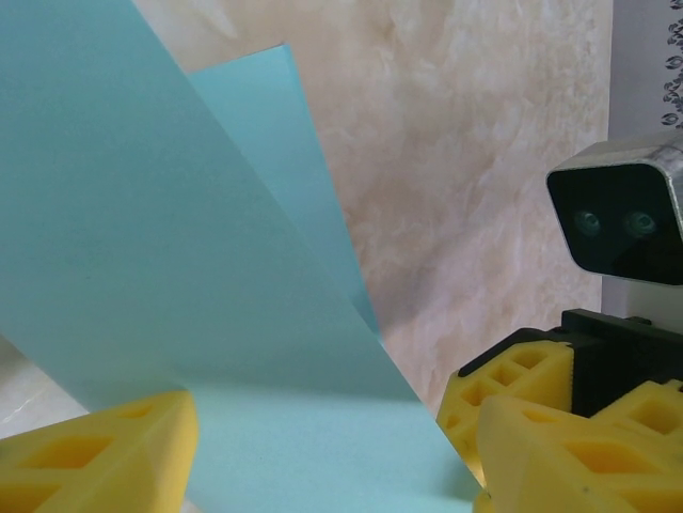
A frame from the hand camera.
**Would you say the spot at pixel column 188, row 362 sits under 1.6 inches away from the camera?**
no

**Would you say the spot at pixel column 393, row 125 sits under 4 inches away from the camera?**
no

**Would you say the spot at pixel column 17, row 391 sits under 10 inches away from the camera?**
yes

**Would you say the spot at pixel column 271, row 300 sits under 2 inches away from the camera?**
no

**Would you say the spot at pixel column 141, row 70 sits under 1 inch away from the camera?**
no

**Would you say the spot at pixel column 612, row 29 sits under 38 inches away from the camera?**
yes

